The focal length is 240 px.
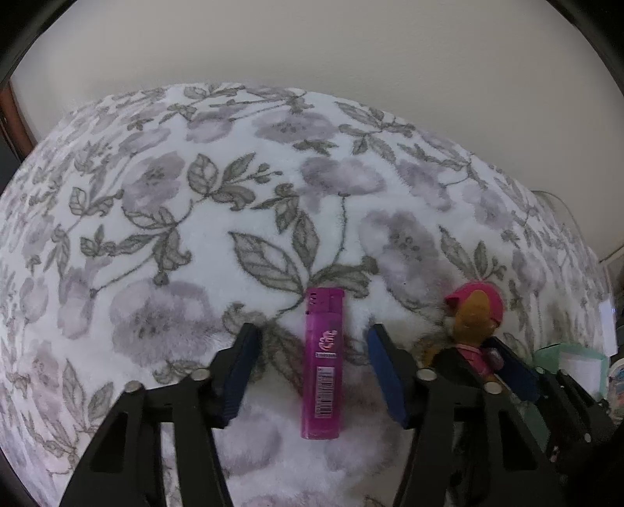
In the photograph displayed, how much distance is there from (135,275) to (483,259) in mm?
260

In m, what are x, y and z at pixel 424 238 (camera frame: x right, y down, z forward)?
(0.083, -0.022, 0.161)

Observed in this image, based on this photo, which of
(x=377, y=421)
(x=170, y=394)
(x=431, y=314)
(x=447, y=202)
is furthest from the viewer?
(x=447, y=202)

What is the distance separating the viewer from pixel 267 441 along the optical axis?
0.099 metres

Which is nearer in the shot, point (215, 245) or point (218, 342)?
point (218, 342)

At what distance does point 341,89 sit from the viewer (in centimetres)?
24.6

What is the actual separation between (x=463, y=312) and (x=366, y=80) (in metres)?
0.283

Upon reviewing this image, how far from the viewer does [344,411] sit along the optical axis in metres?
0.110

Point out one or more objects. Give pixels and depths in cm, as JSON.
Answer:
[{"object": "blanket", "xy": [195, 234], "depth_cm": 14.3}, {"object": "pink lighter", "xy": [322, 364], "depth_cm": 11.0}]

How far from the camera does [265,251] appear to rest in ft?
0.469

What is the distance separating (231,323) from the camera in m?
0.123

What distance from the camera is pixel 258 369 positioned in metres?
0.115

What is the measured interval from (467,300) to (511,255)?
0.119m

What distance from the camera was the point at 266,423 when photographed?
0.103 m

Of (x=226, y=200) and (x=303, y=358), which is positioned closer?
(x=303, y=358)

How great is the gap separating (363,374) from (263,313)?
2.53 inches

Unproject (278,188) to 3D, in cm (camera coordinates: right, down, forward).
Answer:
(-2.3, -5.7, 16.4)

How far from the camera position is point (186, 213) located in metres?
0.148
